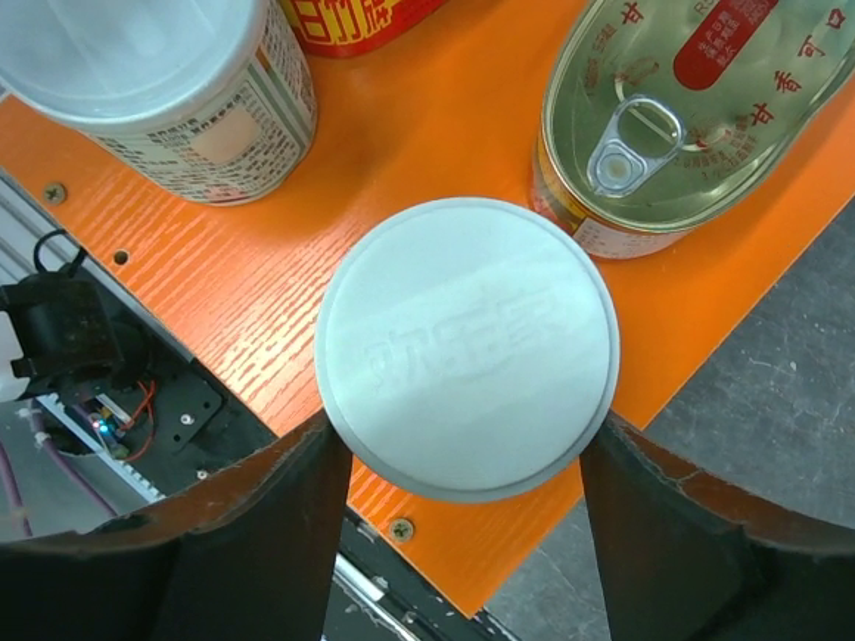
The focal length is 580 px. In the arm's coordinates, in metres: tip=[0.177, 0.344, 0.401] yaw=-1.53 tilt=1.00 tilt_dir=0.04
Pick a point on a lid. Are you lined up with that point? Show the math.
Lid: at (466, 335)
Going straight down, the gripper lands at: (464, 420)
Error right in the picture ~ 0.001 m
Error up in the picture ~ 0.018 m
Picture right, in the arm's axes = (cos(yaw), sin(yaw)) = (cos(-1.53), sin(-1.53)) = (0.041, -0.999)
Picture up, in the arm's axes = (-sin(yaw), cos(yaw)) = (0.999, 0.041)
Move = error right * picture right + error up * picture up = 0.001 * (0.041, -0.999) + 0.018 * (0.999, 0.041) = (0.018, 0.000) m
Target = tip + move = (0.177, 0.344) + (0.018, 0.000) = (0.195, 0.344) m
Distance to move = sqrt(0.018**2 + 0.000**2) = 0.018 m
Lined up (within 0.02 m)? 0.018 < 0.02, so yes
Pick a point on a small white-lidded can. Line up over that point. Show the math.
Small white-lidded can: at (192, 89)
Going straight down, the gripper lands at: (464, 420)
Error right in the picture ~ -0.061 m
Error up in the picture ~ 0.075 m
Picture right, in the arm's axes = (cos(yaw), sin(yaw)) = (cos(-1.53), sin(-1.53)) = (0.041, -0.999)
Picture up, in the arm's axes = (-sin(yaw), cos(yaw)) = (0.999, 0.041)
Move = error right * picture right + error up * picture up = -0.061 * (0.041, -0.999) + 0.075 * (0.999, 0.041) = (0.072, 0.064) m
Target = tip + move = (0.177, 0.344) + (0.072, 0.064) = (0.249, 0.408) m
Distance to move = sqrt(0.072**2 + 0.064**2) = 0.096 m
Lined up before moving (within 0.02 m)? 0.096 >= 0.02, so no
